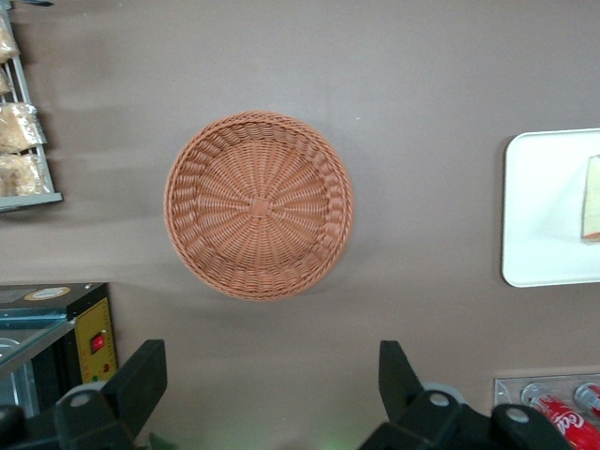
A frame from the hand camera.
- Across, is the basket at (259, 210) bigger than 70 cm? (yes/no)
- No
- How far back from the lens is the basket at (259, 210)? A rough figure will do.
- The camera is 60 cm from the basket at (259, 210).
